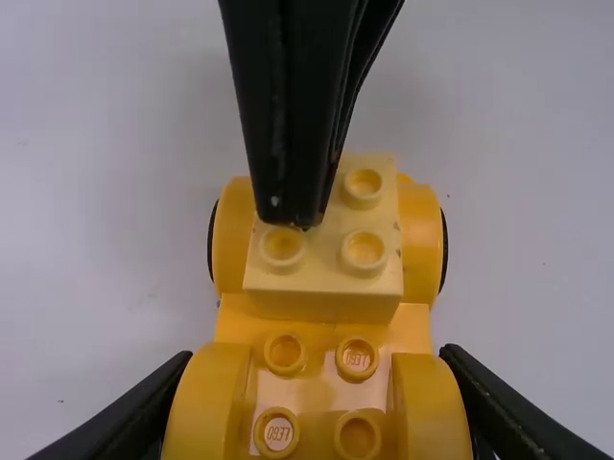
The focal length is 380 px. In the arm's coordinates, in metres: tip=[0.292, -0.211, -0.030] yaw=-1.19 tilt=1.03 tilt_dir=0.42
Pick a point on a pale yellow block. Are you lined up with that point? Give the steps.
Pale yellow block: at (324, 272)
Where the gripper would land, going straight down: (317, 369)
Error right in the picture ≈ 0.004 m
Error up in the picture ≈ 0.012 m
Picture right, in the arm's axes = (cos(yaw), sin(yaw)) = (cos(-1.19), sin(-1.19)) = (0.372, -0.928)
Picture up, in the arm's axes = (-sin(yaw), cos(yaw)) = (0.928, 0.372)
Move = error right · picture right + error up · picture up = 0.004 · (0.372, -0.928) + 0.012 · (0.928, 0.372) = (0.013, 0.001) m
Goal = tip + move = (0.292, -0.211) + (0.013, 0.001) = (0.305, -0.210) m
Length of the move = √(0.013² + 0.001²) = 0.013 m
Lined up (within 0.02 m)? 0.013 < 0.02, so yes
